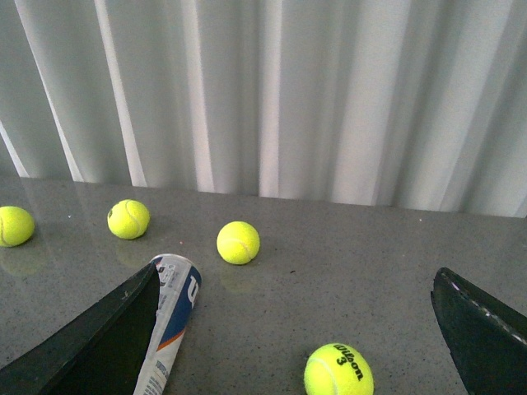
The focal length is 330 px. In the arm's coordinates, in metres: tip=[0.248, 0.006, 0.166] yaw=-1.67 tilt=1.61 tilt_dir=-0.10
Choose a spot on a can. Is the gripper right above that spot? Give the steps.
Can: at (171, 316)
Going straight down, the gripper lands: below the image
Gap right in the image ≈ -0.115 m
Gap up in the image ≈ 0.187 m
Image right, in the arm's axes = (cos(yaw), sin(yaw)) = (cos(-1.67), sin(-1.67)) = (-0.099, -0.995)
Image up, in the arm's axes = (-sin(yaw), cos(yaw)) = (0.995, -0.099)
Move = gap right × image right + gap up × image up = -0.115 × (-0.099, -0.995) + 0.187 × (0.995, -0.099) = (0.197, 0.096) m
Goal = tip + move = (0.248, 0.006) + (0.197, 0.096) = (0.445, 0.102) m
Length of the move = √(0.197² + 0.096²) = 0.219 m
Lined up (within 0.02 m)? 0.219 ≥ 0.02, so no
